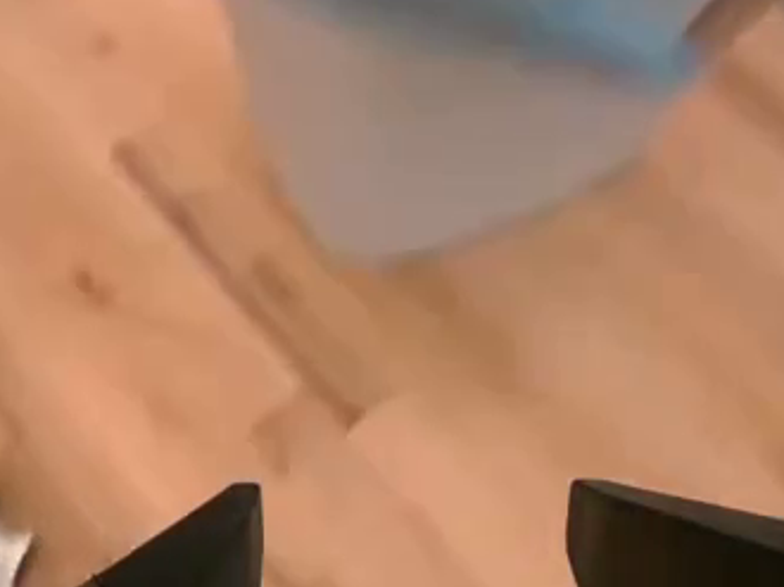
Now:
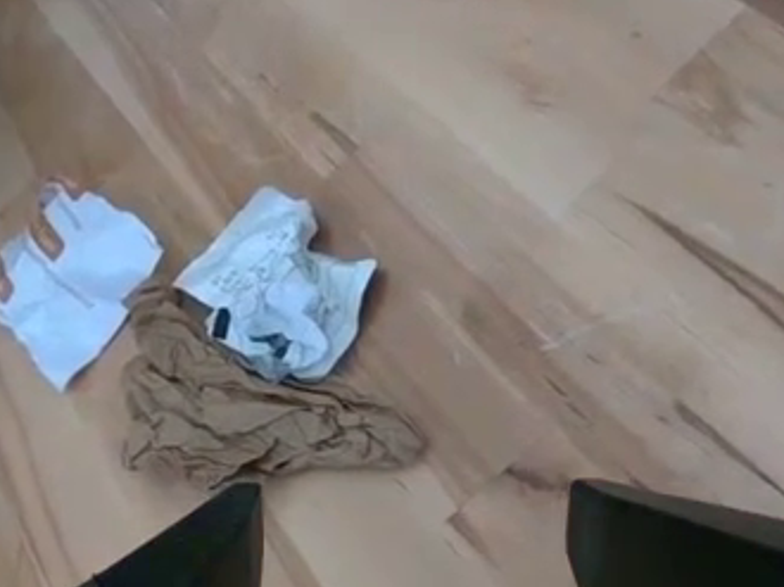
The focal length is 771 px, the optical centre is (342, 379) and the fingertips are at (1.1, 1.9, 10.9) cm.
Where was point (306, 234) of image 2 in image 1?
out of view
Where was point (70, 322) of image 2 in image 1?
out of view
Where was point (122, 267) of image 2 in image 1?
out of view
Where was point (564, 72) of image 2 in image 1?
[185, 403]
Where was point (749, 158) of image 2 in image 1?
[294, 495]
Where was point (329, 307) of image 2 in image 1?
out of view
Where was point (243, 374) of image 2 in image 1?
out of view
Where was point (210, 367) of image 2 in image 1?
out of view
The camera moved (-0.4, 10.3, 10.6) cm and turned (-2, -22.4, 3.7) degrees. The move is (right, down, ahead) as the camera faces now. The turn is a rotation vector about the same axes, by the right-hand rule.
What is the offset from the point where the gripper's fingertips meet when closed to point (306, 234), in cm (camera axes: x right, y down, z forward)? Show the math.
In image 1: out of view, so can't triangulate
Depth by eye ≈ 27.1 cm
Right of the camera = (x - centre x) · depth / focal length = (306 - 342) · 27.1 / 771 = -1.3 cm
Down from the camera = (y - centre y) · depth / focal length = (234 - 379) · 27.1 / 771 = -5.1 cm
Offset = (right, down, depth) - fingertips = (-1.3, -5.1, 27.1) - (1.1, 1.9, 10.9) = (-2.4, -7.0, 16.2) cm
Between the fingers? no
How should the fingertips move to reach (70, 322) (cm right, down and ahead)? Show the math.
In image 1: out of view, so can't triangulate
Depth by eye ≈ 31.2 cm
Right of the camera = (x - centre x) · depth / focal length = (70 - 342) · 31.2 / 771 = -11.0 cm
Down from the camera = (y - centre y) · depth / focal length = (322 - 379) · 31.2 / 771 = -2.3 cm
Offset = (right, down, depth) - fingertips = (-11.0, -2.3, 31.2) - (1.1, 1.9, 10.9) = (-12.1, -4.2, 20.3) cm
Between the fingers? no
